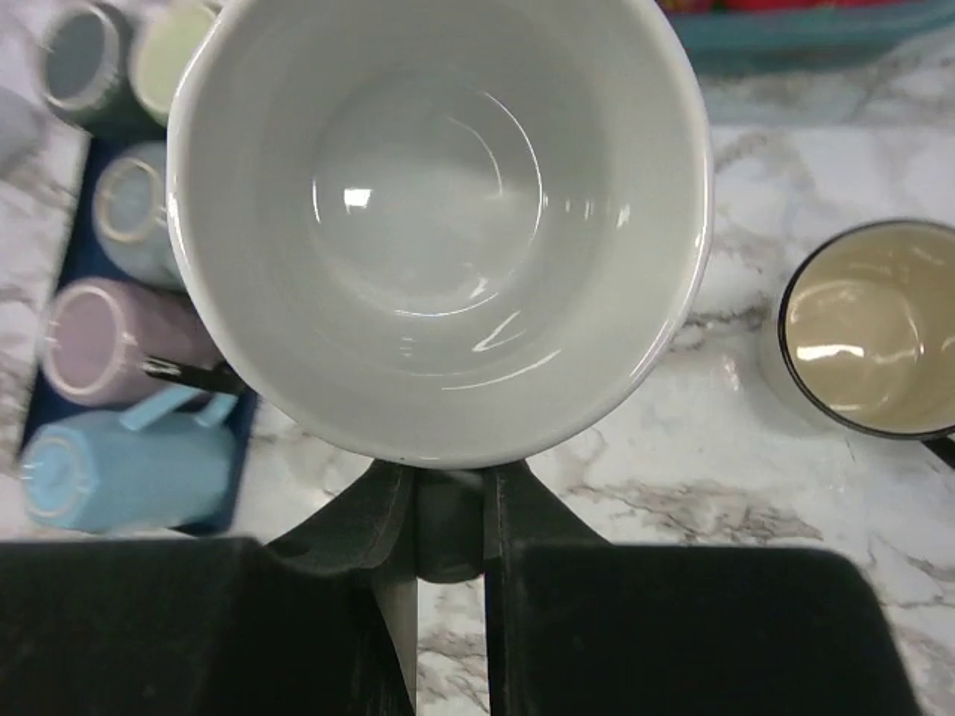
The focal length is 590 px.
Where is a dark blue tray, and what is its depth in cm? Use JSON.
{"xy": [84, 260], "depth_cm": 48.7}
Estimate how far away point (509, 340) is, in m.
0.131
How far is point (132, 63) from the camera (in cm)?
36.9
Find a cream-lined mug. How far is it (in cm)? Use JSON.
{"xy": [857, 339], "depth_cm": 30.7}
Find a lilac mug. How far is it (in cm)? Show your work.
Position in the image: (108, 327)
Endpoints: (92, 278), (147, 396)
Size in pixels = sqrt((147 - 92)**2 + (396 - 278)**2) = 130 px
True size ~ 8.2 cm
Depth = focal length * true size / size in pixels = 590 * 8.2 / 130 = 37.2 cm
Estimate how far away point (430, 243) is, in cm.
13.8
